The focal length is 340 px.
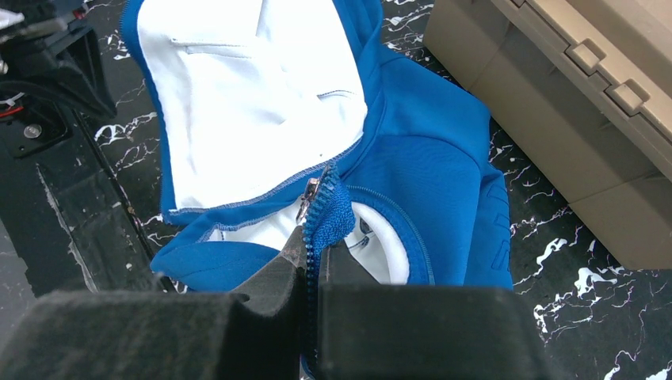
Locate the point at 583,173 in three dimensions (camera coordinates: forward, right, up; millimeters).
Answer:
(393, 285, 23)

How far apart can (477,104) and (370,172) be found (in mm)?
155

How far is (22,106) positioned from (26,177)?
9.6 cm

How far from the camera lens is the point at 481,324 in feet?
0.10

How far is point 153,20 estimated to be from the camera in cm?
32.1

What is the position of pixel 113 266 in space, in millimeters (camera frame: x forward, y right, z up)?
(389, -255, -83)

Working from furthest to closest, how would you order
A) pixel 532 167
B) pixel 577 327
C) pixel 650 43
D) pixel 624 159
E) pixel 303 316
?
pixel 532 167 → pixel 577 327 → pixel 624 159 → pixel 650 43 → pixel 303 316

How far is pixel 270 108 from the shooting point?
38.4cm

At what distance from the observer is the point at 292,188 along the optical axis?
1.206ft

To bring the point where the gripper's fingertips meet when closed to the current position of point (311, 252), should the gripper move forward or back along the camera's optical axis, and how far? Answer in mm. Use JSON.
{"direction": "back", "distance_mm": 41}

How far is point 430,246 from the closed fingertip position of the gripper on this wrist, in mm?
193

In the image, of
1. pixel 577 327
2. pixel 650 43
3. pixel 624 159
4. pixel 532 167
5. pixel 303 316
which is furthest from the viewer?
pixel 532 167

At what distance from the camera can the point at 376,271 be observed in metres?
0.38

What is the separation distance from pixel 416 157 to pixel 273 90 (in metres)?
0.17

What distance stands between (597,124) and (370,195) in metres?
0.24

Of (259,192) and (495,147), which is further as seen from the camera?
(495,147)

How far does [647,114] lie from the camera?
0.28 meters

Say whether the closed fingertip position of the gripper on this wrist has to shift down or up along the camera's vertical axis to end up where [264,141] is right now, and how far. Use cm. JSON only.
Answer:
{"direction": "up", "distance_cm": 7.7}

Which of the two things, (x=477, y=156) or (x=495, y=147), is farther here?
(x=495, y=147)

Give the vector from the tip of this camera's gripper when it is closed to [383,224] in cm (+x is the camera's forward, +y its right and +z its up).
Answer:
(19.1, 5.5, -1.3)

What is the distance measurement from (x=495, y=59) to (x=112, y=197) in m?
0.49

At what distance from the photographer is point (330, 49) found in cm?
40.4

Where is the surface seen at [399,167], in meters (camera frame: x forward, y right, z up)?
(0.366, 0.067, 0.028)

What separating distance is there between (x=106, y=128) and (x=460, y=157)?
432 mm

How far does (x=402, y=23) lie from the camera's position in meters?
0.52

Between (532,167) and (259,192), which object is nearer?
(259,192)

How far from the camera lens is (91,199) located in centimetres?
41.0
